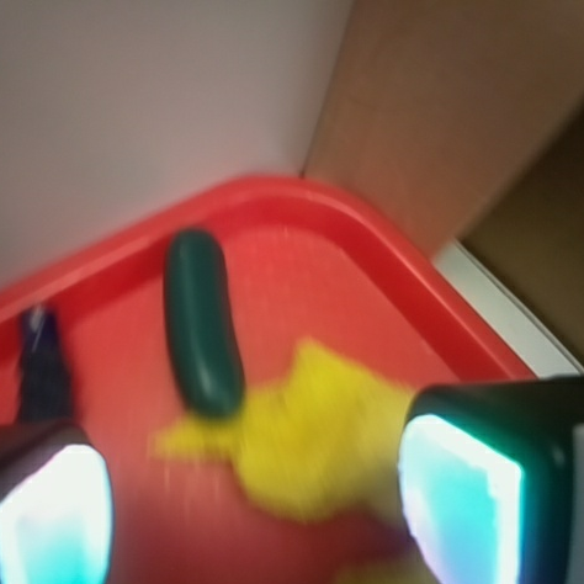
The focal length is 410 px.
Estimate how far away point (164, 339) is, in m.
0.154
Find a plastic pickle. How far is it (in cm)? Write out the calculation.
Position in the image: (202, 322)
Edge pixels: (183, 230), (216, 419)
Size in pixels = sqrt((216 - 183)^2 + (419 - 230)^2) = 192 px
Real size: about 7.0 cm
Depth = focal length * real size / size in pixels = 410 * 7.0 / 192 = 14.9 cm
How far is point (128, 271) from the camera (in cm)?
15.7
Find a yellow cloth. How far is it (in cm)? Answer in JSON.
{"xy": [309, 438], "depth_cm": 11.6}
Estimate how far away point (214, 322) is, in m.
0.138
